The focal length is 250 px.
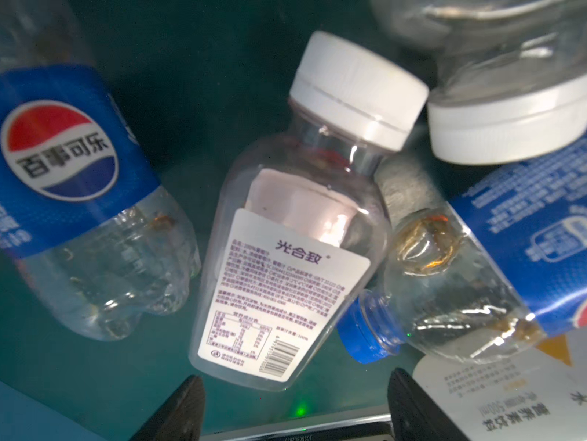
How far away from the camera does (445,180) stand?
117 millimetres

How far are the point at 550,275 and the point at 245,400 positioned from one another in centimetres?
24.9

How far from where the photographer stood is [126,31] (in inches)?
3.97

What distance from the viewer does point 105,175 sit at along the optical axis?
0.280ft

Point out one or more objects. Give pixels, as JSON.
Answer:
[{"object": "small clear white-capped bottle", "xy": [287, 244]}]

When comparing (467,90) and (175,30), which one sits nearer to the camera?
(467,90)

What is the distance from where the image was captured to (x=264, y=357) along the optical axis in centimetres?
12.3

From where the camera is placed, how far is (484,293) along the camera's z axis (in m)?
0.085

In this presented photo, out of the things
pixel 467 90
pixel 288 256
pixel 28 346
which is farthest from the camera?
pixel 28 346

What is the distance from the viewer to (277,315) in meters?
0.109

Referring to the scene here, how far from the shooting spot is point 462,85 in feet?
0.242

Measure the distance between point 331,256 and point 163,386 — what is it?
0.797 feet

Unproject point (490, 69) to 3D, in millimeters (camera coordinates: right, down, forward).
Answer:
(50, -35, 67)

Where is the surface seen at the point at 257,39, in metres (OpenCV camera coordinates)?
(-0.014, -0.063, 0.099)

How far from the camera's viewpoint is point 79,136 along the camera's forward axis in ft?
0.265

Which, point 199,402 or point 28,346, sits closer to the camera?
point 199,402

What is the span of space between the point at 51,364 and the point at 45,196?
25.9 centimetres

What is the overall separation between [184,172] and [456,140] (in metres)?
0.115
